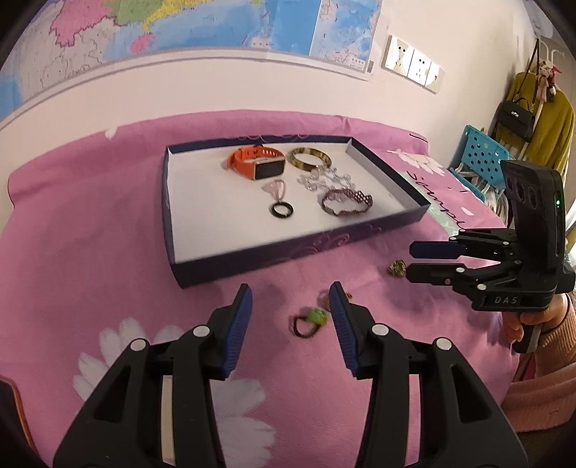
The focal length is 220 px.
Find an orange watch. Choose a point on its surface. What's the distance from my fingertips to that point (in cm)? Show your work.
Where the fingertips would meet: pixel (289, 290), depth ≈ 13.1 cm
Orange watch: pixel (269, 163), depth ≈ 24.8 cm
Ahead = object depth − fingertip depth = 24.8 − 13.1 = 11.7 cm
Right of the fingertips ≈ -2.4 cm
Down from the fingertips ≈ -11.5 cm
Total distance = √(ahead² + right² + down²) = √(11.7² + (-2.4)² + (-11.5)²) = 16.6 cm
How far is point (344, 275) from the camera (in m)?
0.185
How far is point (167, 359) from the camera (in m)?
0.063
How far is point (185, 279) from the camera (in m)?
0.142
